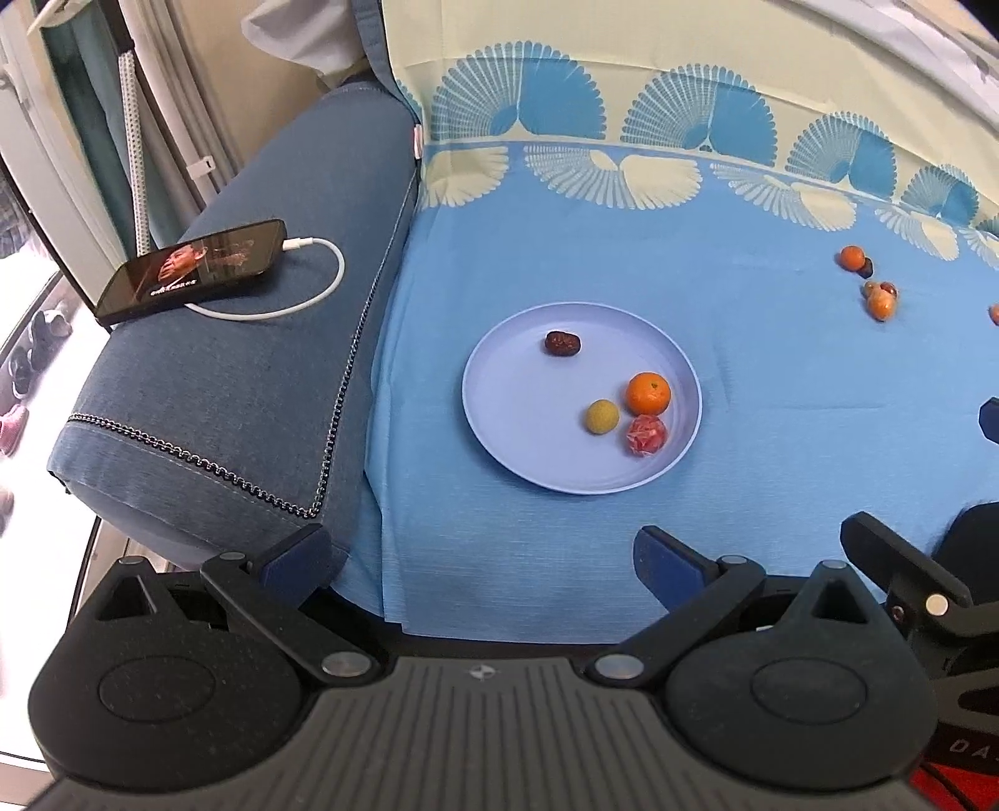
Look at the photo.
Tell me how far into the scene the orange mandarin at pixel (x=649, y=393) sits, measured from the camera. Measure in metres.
0.359 metres

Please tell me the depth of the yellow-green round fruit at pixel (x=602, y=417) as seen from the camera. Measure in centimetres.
36.1 centimetres

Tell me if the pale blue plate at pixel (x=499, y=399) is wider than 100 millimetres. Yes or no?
yes

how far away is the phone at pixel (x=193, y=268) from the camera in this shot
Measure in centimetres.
28.3 centimetres

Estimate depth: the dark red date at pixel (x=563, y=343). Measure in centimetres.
41.0 centimetres

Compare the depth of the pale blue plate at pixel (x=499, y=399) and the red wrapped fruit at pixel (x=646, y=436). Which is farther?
the pale blue plate

